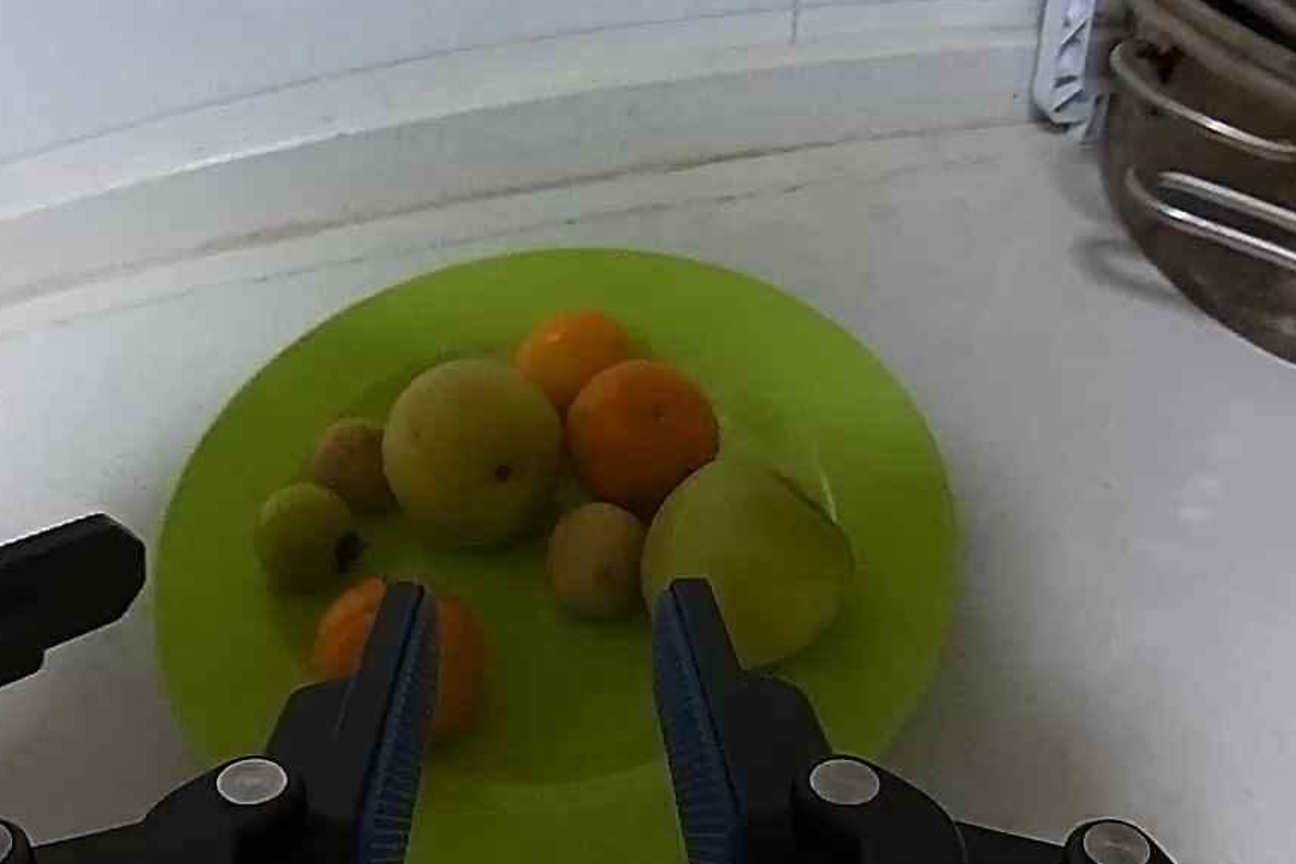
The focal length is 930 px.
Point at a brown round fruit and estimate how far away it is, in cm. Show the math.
Pixel: (593, 547)
Endpoints: (589, 619), (598, 503)
Size in pixels = √((598 - 589)² + (619 - 503)²) = 116 px
Real size ≈ 2.9 cm
Depth = focal length · real size / size in pixels = 930 · 2.9 / 116 = 23.2 cm
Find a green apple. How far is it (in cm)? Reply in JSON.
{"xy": [736, 527], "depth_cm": 19.9}
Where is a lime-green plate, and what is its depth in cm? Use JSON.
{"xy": [551, 798], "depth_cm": 19.3}
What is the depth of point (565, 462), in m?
0.25
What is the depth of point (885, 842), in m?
0.07
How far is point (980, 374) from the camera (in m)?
0.29
